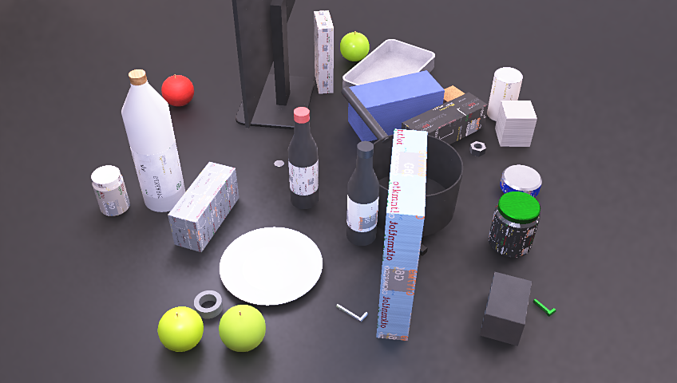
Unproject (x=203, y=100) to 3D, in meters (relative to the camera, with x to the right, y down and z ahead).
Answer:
(-0.344, -0.233, 1.697)

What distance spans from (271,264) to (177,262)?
0.602ft

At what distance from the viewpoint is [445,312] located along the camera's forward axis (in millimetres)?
1213

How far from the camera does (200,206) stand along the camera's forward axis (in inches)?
50.75

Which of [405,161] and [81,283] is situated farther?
[81,283]

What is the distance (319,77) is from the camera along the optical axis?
1688 mm

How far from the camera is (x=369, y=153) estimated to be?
119.1 cm

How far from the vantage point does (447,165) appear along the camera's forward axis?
1416mm

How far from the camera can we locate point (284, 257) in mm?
1302

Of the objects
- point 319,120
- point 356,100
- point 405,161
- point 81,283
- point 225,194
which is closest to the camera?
point 405,161

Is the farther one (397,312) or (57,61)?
(57,61)

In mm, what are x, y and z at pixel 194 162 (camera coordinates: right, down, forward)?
(-328, -66, 1516)

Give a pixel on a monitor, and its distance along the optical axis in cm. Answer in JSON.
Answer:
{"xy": [257, 60], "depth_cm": 141.5}

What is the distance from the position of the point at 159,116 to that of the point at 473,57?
3.174 feet

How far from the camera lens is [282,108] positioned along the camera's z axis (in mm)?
1657

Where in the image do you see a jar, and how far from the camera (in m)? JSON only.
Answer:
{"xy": [514, 224], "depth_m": 1.251}

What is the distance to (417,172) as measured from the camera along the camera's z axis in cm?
102.7

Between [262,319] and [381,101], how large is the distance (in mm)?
622

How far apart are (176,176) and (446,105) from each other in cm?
64.5
